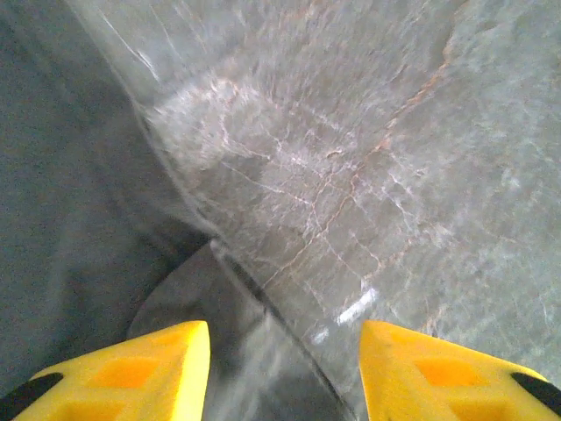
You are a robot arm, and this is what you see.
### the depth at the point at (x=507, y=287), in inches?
I'd estimate 6.6 inches.

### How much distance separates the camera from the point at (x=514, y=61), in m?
Estimated at 0.159 metres.

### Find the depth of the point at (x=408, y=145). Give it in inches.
The depth is 6.1 inches.

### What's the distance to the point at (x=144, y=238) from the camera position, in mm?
That's 139 millimetres.

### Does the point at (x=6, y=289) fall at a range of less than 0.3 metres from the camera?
yep

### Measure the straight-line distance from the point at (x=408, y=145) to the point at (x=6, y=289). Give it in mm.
Estimated: 177 millimetres.

